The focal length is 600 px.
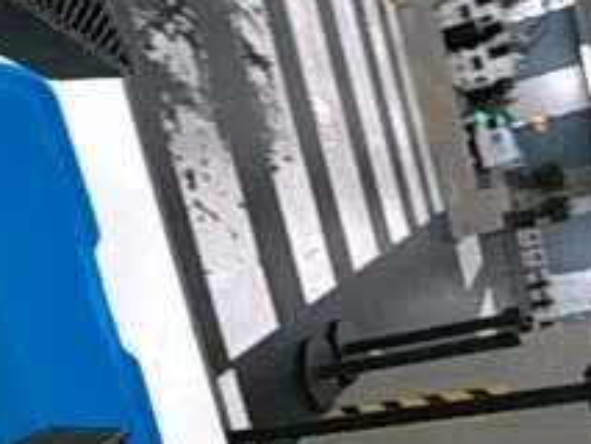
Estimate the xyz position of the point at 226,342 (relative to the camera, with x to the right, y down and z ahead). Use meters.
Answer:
(-0.230, 0.412, 2.054)

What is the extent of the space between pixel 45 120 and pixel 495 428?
2290 millimetres

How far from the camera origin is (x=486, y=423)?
2299 mm

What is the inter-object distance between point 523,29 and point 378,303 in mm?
9569

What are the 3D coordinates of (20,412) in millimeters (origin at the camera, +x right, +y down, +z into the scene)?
(-186, 130, 421)

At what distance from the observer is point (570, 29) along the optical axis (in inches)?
461.45

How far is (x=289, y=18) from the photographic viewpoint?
3299 mm

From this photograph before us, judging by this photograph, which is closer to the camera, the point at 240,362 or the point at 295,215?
the point at 240,362

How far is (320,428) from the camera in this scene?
5.726 ft

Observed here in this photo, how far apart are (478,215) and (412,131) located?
65.13 inches

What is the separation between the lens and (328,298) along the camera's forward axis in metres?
2.951

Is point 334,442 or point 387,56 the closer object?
point 334,442

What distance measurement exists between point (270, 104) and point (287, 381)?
1.265 m

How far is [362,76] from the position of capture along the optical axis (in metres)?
4.425

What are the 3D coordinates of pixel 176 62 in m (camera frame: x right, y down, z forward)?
(-0.408, -0.554, 2.169)

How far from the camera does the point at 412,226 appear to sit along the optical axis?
487.4 cm

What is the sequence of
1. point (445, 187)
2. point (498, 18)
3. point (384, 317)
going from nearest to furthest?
point (384, 317) → point (445, 187) → point (498, 18)

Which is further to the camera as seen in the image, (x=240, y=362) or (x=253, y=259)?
(x=253, y=259)

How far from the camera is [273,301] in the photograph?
242.1 cm

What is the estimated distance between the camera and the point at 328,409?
2.590 metres

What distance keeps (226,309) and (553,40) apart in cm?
1187.7

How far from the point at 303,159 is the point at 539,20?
10.589 meters

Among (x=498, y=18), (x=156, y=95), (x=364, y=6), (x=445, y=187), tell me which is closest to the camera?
(x=156, y=95)
